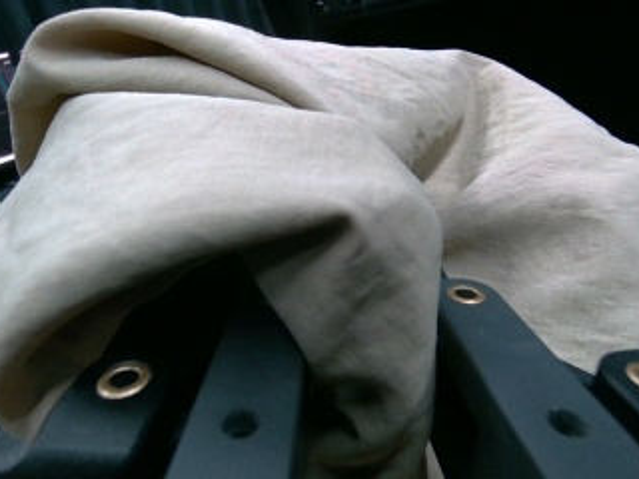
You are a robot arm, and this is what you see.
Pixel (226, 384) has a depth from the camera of 0.2 feet.
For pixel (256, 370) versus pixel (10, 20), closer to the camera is pixel (256, 370).
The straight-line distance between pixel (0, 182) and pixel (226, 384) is 6.8 feet.
